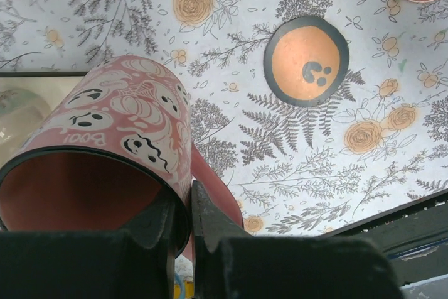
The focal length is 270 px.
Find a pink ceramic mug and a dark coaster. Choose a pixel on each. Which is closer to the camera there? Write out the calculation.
Pink ceramic mug: pixel (109, 151), depth: about 9.7 cm
Dark coaster: pixel (307, 49), depth: about 27.2 cm
Depths: 9.7 < 27.2
Answer: pink ceramic mug
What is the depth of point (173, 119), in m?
0.133
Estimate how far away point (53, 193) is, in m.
0.142
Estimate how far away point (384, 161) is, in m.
0.314
